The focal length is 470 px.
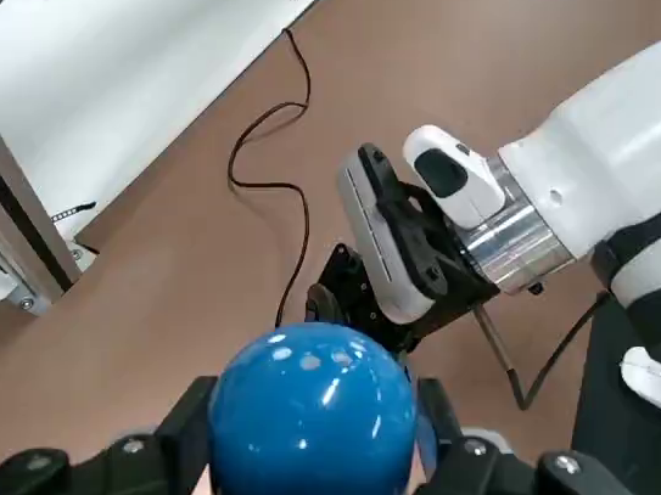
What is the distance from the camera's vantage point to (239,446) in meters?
0.104

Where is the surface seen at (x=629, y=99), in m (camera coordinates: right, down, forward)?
(0.162, -0.080, 0.247)

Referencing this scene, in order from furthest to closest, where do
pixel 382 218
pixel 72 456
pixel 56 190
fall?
1. pixel 56 190
2. pixel 72 456
3. pixel 382 218

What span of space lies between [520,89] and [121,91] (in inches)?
22.80

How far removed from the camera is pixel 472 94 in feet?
2.296

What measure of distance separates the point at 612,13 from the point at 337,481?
110.3 centimetres

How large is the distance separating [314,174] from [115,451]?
488mm

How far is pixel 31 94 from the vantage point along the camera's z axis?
0.580m

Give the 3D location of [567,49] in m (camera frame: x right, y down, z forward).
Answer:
(0.418, -0.350, 0.808)

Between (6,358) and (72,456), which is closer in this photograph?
(72,456)

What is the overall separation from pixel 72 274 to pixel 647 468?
569mm

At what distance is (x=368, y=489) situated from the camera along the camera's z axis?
3.97 inches

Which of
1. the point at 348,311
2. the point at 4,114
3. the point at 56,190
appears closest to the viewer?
the point at 348,311

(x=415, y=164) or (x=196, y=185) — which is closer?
(x=415, y=164)

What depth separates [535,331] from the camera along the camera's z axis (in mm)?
503

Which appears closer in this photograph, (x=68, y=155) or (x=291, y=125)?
(x=68, y=155)

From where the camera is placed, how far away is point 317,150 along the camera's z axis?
593 mm

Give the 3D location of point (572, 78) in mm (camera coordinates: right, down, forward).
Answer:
(402, -281, 763)

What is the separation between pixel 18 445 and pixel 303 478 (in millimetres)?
383

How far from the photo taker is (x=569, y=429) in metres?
0.450

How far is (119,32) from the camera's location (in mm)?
666

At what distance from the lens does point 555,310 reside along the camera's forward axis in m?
0.520

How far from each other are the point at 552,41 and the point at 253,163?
60.3 centimetres
